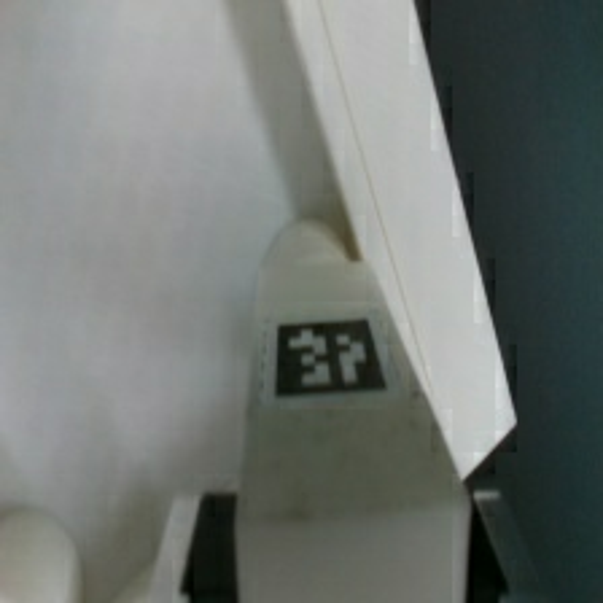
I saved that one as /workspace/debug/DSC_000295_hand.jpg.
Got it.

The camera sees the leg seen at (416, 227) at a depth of twelve centimetres.
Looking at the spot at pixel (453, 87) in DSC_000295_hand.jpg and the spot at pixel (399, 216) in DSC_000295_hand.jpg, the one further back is the spot at pixel (453, 87) in DSC_000295_hand.jpg.
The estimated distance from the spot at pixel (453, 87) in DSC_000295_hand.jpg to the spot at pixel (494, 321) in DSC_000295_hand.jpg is five centimetres.
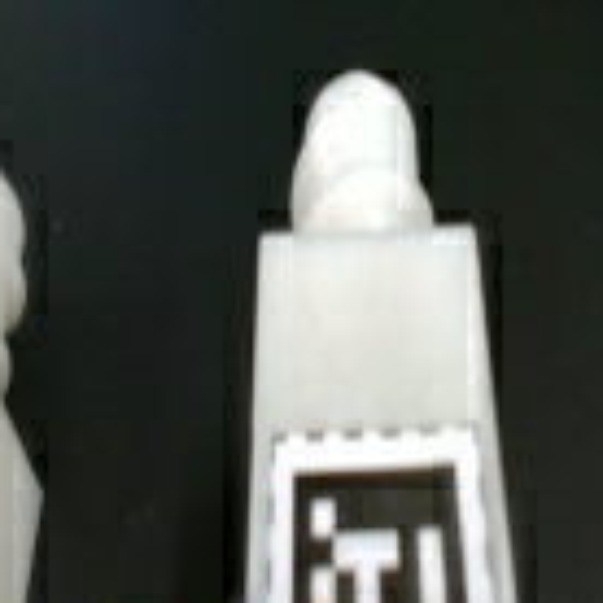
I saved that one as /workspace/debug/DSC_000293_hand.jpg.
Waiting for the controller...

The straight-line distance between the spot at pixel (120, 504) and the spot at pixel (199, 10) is eight centimetres.
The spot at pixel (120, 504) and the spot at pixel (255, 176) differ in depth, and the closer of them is the spot at pixel (120, 504).
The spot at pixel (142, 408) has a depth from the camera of thirteen centimetres.
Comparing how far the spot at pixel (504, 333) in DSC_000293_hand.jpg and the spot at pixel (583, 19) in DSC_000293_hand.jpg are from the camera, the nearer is the spot at pixel (504, 333) in DSC_000293_hand.jpg.
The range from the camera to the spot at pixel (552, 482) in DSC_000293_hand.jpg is eleven centimetres.
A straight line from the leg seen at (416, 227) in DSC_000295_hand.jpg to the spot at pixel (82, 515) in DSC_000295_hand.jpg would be thirteen centimetres long.
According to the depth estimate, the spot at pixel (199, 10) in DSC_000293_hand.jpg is seventeen centimetres from the camera.
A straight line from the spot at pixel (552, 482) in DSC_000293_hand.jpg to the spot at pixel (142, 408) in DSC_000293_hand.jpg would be seven centimetres long.
